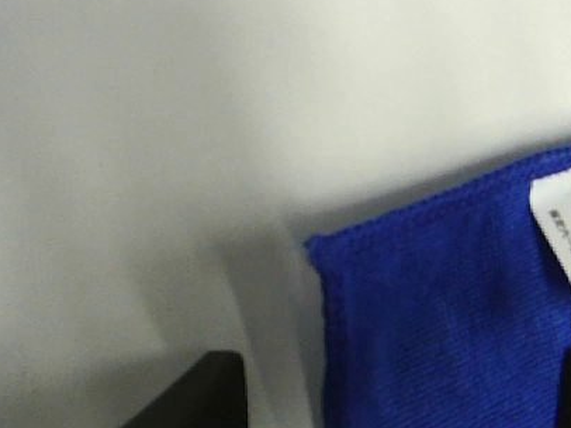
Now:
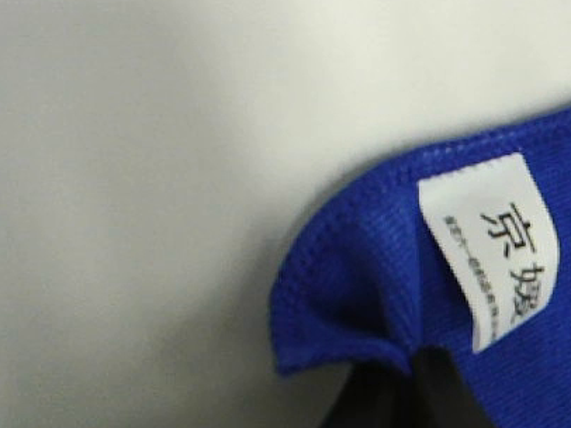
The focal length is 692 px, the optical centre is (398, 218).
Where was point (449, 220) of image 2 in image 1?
[553, 213]
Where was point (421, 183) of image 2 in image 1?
[534, 182]
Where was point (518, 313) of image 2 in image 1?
out of view
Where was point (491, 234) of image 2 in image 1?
out of view
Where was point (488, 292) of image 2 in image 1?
out of view
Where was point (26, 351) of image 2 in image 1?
[212, 305]
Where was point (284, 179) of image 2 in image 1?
[417, 170]
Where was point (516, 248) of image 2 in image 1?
out of view
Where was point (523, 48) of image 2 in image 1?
out of view
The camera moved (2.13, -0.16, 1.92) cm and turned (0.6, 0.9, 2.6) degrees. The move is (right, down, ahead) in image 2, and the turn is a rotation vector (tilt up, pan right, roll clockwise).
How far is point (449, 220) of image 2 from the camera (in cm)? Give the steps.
Match in image 1: (553, 213)
Lens distortion: small
Without the rotation = (553, 213) rotated by (-0.6, -0.9, -2.6) degrees = (541, 213)
Parallax in x = 541 − 449 = 92 px
Pixels from centre = 541 − 398 = 143 px
Depth = (focal length × move right − pixels from centre × move ahead) / parallax = (692 × 2.13 − 143 × 1.92) / 92 = (1473.96 − 274.56) / 92 = 1199.4 / 92 = 13.0 cm
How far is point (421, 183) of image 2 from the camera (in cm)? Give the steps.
Match in image 1: (534, 182)
Lens distortion: small
Without the rotation = (534, 182) rotated by (-0.6, -0.9, -2.6) degrees = (521, 183)
Parallax in x = 521 − 421 = 100 px
Pixels from centre = 521 − 398 = 123 px
Depth = (focal length × move right − pixels from centre × move ahead) / parallax = (692 × 2.13 − 123 × 1.92) / 100 = (1473.96 − 236.16) / 100 = 1237.8 / 100 = 12.4 cm
